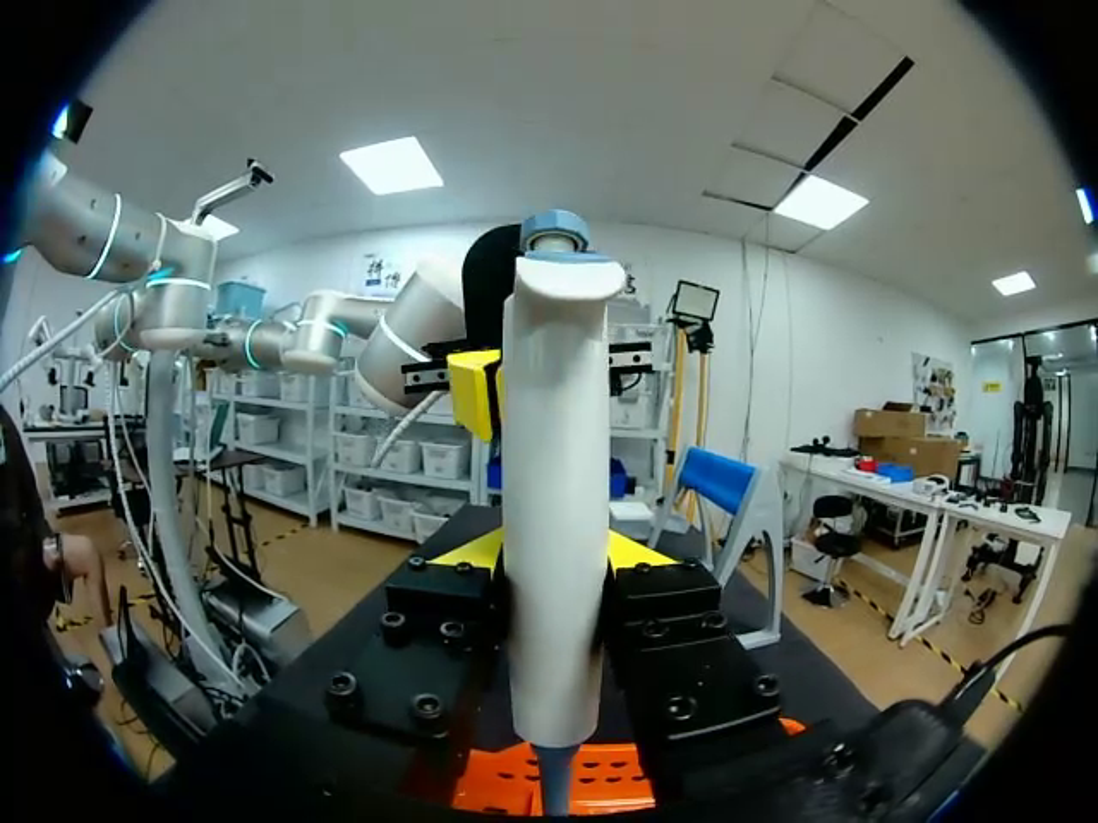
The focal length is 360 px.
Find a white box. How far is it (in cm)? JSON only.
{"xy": [443, 458], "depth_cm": 226.4}
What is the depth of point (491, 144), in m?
1.804
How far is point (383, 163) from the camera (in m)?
1.850
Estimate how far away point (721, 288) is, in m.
2.709
